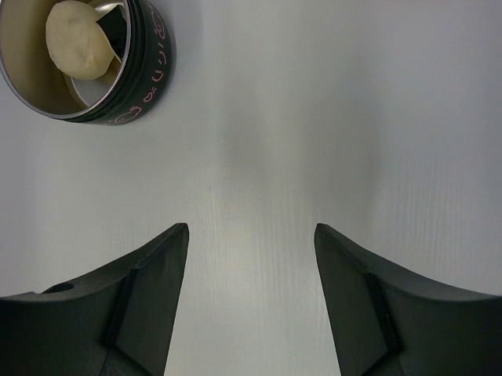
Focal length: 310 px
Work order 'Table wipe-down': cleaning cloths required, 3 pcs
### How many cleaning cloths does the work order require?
3 pcs

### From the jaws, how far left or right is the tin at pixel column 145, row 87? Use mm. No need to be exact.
84 millimetres left

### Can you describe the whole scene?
Two dark gripper fingers reach in from the bottom corners over a plain, pale grey surface. At the top left is an open round container, dark outside with reddish markings, holding a pale rounded object with a dark patch beside it. The rest of the surface is mostly empty.

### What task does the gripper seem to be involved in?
Possibly putting something in or taking it from a container.

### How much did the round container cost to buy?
Can't tell from the photo.

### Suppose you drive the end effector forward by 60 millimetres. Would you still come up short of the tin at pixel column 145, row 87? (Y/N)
Y

